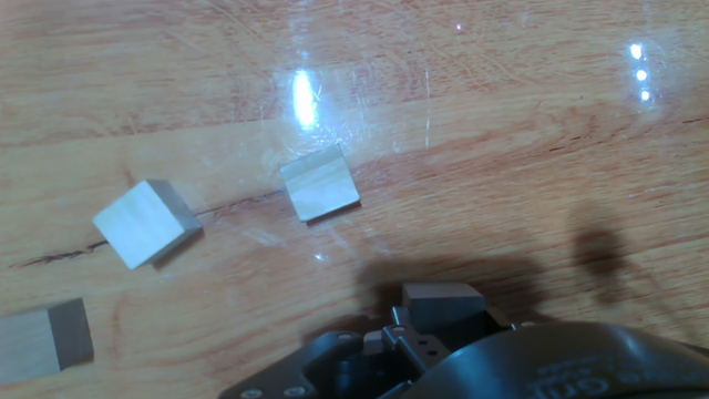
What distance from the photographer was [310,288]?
260mm

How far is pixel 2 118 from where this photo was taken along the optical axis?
0.829 ft

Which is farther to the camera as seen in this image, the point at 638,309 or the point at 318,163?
the point at 638,309

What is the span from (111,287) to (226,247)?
6.1 cm

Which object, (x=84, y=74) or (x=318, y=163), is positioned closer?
(x=318, y=163)

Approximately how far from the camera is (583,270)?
26.5 centimetres

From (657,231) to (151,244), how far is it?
25.4 cm

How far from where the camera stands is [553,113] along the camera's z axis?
0.263m

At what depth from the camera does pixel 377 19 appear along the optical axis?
0.258 m

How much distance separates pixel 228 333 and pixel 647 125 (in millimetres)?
244

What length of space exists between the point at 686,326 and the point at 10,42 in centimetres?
38.0

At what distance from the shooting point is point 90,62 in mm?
254

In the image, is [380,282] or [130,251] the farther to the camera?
[380,282]

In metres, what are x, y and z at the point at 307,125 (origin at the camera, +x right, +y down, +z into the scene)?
(-0.028, -0.039, 0.258)

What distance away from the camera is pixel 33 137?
0.253 m

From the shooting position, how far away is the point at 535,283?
264 mm

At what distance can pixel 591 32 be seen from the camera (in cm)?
26.2

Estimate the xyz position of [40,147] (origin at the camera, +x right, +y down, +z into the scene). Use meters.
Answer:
(-0.162, -0.027, 0.254)

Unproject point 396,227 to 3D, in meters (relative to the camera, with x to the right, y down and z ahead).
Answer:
(0.018, 0.014, 0.260)

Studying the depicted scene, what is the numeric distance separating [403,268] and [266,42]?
0.136 m

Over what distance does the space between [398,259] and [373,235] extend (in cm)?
1.8
